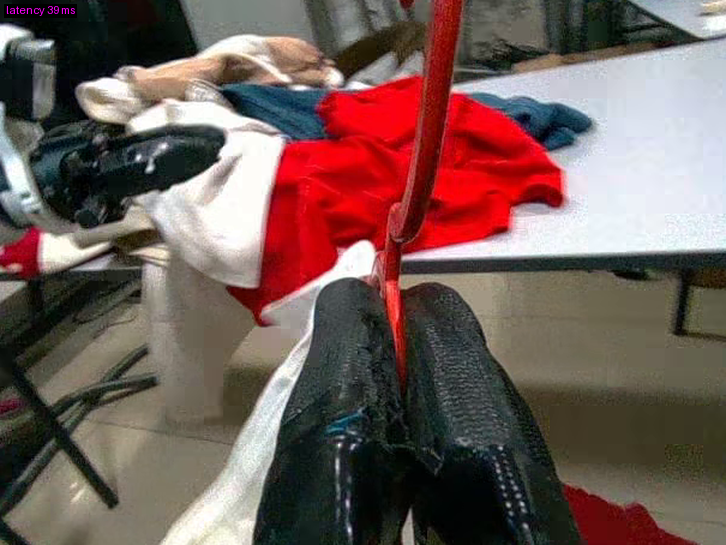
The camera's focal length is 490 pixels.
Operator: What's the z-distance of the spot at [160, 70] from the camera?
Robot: 55.5 cm
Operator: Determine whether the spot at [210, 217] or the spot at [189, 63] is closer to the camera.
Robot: the spot at [210, 217]
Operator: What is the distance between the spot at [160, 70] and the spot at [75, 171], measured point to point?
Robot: 32.6 cm
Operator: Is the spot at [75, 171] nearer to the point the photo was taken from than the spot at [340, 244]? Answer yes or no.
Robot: yes
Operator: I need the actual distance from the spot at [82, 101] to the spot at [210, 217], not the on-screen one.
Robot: 28.8 cm
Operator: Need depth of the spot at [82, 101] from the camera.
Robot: 57.5 cm
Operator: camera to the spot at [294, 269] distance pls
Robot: 45.3 cm
